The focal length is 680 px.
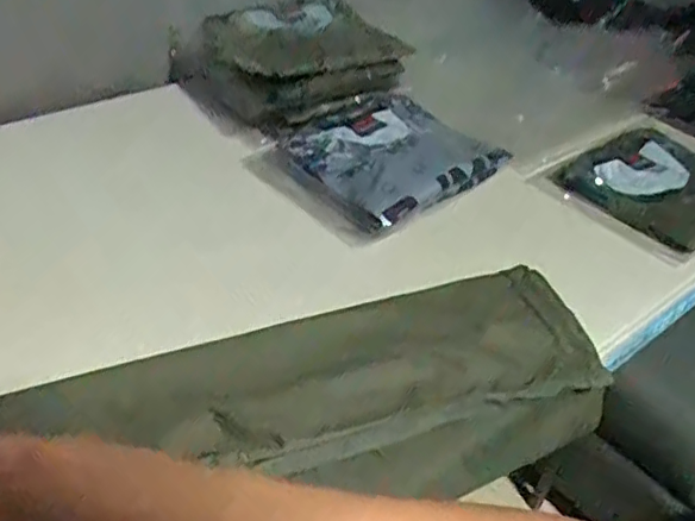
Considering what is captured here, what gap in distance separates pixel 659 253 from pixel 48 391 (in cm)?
57.8

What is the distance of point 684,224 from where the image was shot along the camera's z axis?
2.402ft

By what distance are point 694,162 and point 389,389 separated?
0.507 metres

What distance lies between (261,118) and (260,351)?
0.308m

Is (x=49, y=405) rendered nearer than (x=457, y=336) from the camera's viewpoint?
Yes

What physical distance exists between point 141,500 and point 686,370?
1361 mm

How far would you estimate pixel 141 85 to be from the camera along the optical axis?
0.805 metres

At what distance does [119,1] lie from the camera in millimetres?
756

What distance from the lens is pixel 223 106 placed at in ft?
2.551

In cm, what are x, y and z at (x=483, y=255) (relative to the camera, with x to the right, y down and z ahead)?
(17.5, -0.7, 87.0)

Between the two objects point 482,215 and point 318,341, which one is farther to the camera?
point 482,215

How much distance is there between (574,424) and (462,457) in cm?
10.3

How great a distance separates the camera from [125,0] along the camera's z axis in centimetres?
75.6

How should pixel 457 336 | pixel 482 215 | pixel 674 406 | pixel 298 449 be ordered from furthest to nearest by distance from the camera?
pixel 674 406 > pixel 482 215 > pixel 457 336 > pixel 298 449

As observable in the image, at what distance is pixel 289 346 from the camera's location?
0.551 m

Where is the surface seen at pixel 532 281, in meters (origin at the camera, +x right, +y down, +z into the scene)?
(0.163, 0.018, 0.595)

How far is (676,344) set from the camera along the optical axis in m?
1.354

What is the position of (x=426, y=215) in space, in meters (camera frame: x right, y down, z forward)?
(0.080, -0.045, 0.683)

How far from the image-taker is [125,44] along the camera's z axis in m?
0.781

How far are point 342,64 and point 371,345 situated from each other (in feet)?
1.152

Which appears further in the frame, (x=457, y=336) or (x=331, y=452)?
(x=457, y=336)

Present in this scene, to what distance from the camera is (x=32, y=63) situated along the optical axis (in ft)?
2.557

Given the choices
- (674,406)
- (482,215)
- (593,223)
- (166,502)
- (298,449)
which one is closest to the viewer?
(166,502)
